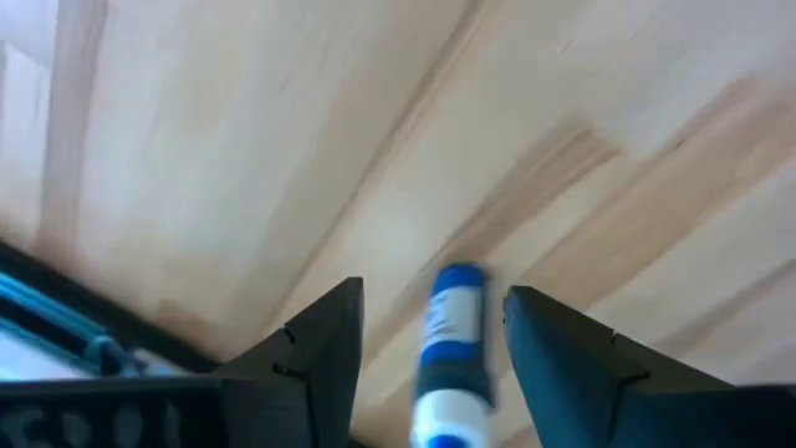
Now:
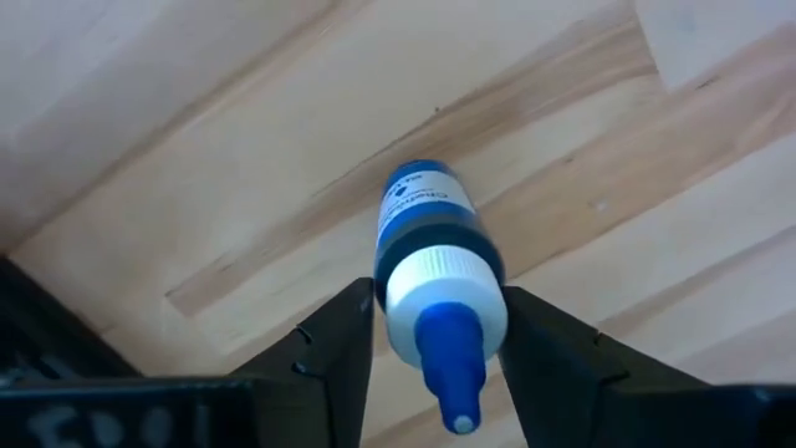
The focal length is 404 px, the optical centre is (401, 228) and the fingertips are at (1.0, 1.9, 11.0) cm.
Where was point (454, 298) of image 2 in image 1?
[452, 433]
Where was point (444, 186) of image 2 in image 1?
[459, 312]
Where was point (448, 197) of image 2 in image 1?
[456, 330]
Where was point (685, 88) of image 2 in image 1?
[658, 154]
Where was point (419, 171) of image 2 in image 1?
[448, 288]
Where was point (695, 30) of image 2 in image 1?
[646, 109]
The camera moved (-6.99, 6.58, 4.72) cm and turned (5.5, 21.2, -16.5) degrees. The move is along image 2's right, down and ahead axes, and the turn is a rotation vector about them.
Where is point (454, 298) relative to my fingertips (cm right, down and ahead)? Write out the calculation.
Same point in image 1: (452, 433)
Lens distortion: small
Corrected for the turn = (452, 433) rotated by (-5.5, -21.2, 16.5) degrees = (226, 481)
Parallax in x = 226 − 454 = -228 px
Pixels from centre = 226 − 401 = -175 px
Depth = (focal length × move right − pixels from centre × move ahead) ÷ parallax = (404 × (-6.99) − (-175) × 4.72) ÷ (-228) = (-2823.96 − (-826)) ÷ (-228) = -1997.96 ÷ (-228) = 8.8 cm
Right of the camera = (x − centre x) × depth ÷ focal length = (454 − 401) × 8.8 ÷ 404 = 1.2 cm
Down from the camera = (y − centre y) × depth ÷ focal length = (298 − 228) × 8.8 ÷ 404 = 1.5 cm
Offset = (right, down, depth) − fingertips = (1.2, 1.5, 8.8) − (1.0, 1.9, 11.0) = (0.2, -0.4, -2.2) cm
Would closing now pinch that exact spot? maybe
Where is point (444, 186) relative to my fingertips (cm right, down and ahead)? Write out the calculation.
Same point in image 1: (459, 312)
Lens distortion: small
Corrected for the turn = (459, 312) rotated by (-5.5, -21.2, 16.5) degrees = (275, 348)
Parallax in x = 275 − 444 = -169 px
Pixels from centre = 275 − 401 = -126 px
Depth = (focal length × move right − pixels from centre × move ahead) ÷ parallax = (404 × (-6.99) − (-126) × 4.72) ÷ (-169) = (-2823.96 − (-594.72)) ÷ (-169) = -2229.24 ÷ (-169) = 13.2 cm
Right of the camera = (x − centre x) × depth ÷ focal length = (444 − 401) × 13.2 ÷ 404 = 1.4 cm
Down from the camera = (y − centre y) × depth ÷ focal length = (186 − 228) × 13.2 ÷ 404 = -1.4 cm
Offset = (right, down, depth) − fingertips = (1.4, -1.4, 13.2) − (1.0, 1.9, 11.0) = (0.4, -3.3, 2.2) cm
Would closing now pinch that exact spot? no
